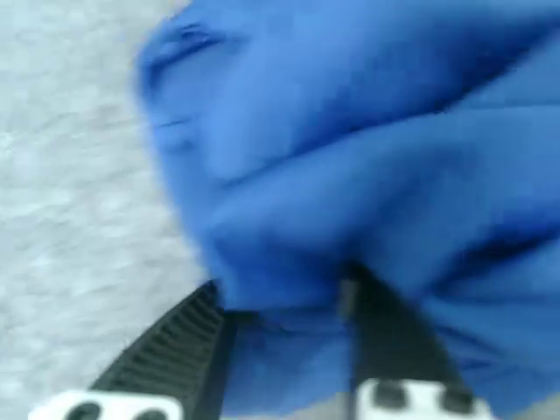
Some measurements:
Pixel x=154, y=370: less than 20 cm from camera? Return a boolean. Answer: true
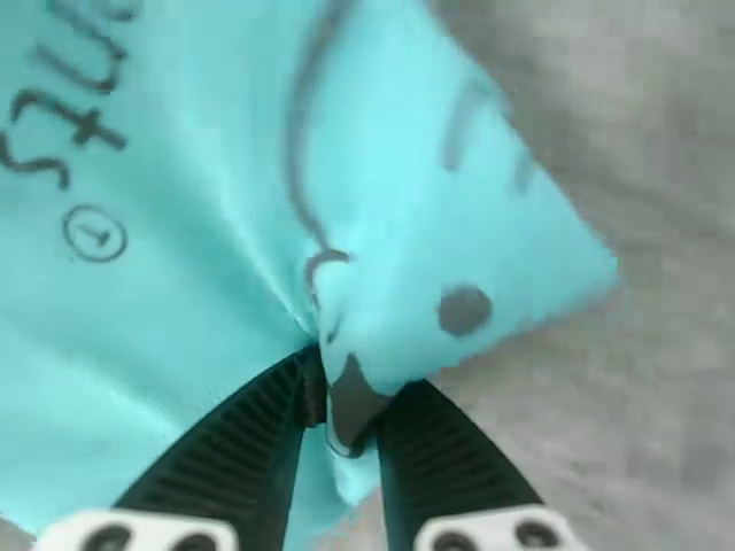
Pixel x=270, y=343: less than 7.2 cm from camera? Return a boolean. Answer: false
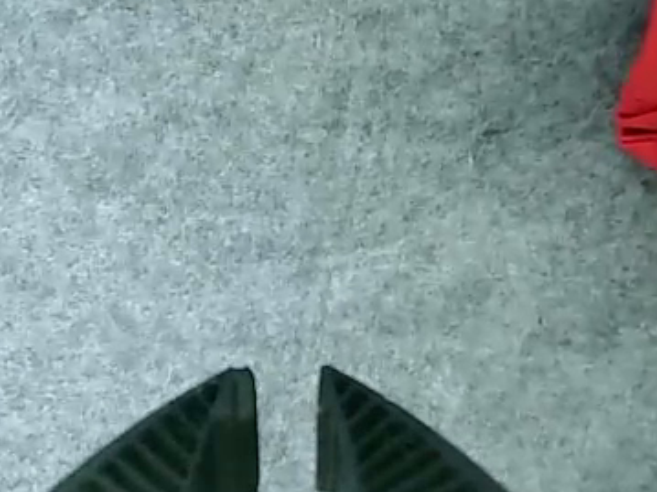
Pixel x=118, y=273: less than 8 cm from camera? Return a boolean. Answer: false
